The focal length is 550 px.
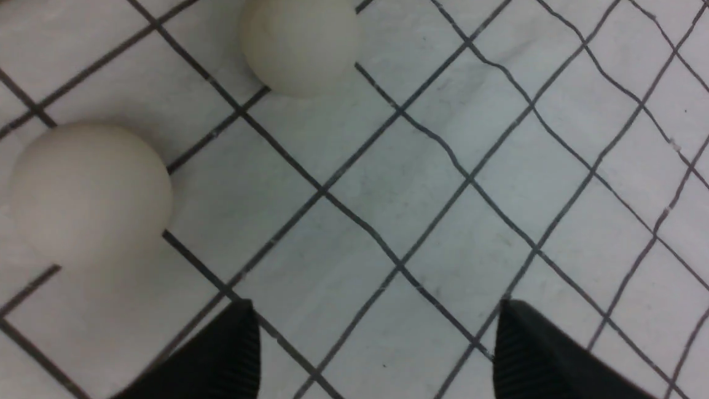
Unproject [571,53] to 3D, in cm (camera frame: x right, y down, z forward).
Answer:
(10.9, -7.4, 27.9)

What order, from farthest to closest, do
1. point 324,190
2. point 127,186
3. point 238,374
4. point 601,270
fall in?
point 601,270 > point 324,190 > point 127,186 > point 238,374

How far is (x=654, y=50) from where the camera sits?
0.305 m

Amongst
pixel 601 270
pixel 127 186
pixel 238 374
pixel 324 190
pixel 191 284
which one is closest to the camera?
pixel 238 374

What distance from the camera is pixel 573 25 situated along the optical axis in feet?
0.943

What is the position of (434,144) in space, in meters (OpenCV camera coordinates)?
(0.033, -0.023, 0.230)

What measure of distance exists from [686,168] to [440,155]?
0.145 metres

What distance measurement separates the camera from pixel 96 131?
0.154m

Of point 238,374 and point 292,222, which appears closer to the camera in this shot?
point 238,374

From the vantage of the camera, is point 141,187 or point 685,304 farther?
point 685,304

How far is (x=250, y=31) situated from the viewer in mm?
185

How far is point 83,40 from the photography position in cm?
19.2

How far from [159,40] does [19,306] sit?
99mm

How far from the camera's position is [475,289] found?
21.5 centimetres

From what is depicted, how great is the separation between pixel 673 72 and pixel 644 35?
2.6 cm

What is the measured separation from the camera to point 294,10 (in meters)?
0.184

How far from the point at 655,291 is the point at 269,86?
7.53 inches

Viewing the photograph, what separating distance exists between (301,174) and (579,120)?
0.145 meters

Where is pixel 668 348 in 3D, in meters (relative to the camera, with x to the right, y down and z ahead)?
(0.137, 0.065, 0.239)

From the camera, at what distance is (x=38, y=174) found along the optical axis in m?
0.144

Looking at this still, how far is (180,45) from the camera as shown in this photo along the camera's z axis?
20.3 cm

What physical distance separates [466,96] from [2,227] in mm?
180

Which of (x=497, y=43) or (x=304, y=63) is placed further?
(x=497, y=43)
